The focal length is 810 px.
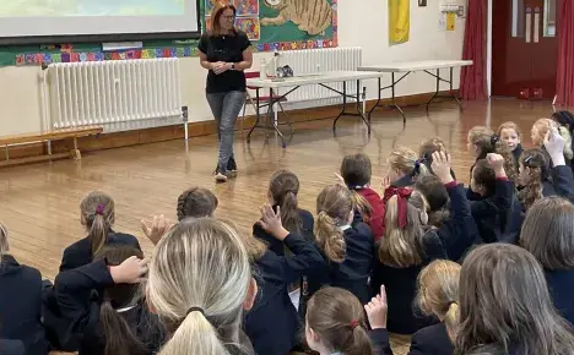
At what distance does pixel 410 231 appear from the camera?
3.17 metres

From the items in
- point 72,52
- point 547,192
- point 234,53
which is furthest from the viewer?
point 72,52

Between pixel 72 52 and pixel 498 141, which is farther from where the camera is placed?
pixel 72 52

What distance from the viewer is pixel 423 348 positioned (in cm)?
217

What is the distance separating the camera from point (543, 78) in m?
12.0

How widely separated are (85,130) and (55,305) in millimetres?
5275

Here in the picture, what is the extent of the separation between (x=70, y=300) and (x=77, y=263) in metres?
0.61

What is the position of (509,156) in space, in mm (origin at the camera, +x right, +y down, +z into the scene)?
(1287, -124, 4662)

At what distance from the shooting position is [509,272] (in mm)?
1540

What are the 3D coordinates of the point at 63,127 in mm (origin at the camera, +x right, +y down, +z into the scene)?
(-2193, -490, 8045)

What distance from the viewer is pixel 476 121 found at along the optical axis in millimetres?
9839

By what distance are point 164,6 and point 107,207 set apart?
19.4 ft

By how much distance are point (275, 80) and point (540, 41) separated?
532cm

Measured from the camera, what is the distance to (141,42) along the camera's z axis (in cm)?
866

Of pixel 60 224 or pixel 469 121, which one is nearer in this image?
pixel 60 224

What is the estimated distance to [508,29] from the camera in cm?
1231

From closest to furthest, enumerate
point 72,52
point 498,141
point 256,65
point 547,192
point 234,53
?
point 547,192
point 498,141
point 234,53
point 72,52
point 256,65

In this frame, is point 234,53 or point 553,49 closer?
point 234,53

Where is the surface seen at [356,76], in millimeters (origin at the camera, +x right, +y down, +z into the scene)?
(799, -1166, 9315)

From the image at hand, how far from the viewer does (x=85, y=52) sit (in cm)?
824

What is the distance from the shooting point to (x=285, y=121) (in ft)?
33.2

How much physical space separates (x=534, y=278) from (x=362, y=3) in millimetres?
9752

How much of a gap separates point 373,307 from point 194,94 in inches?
284
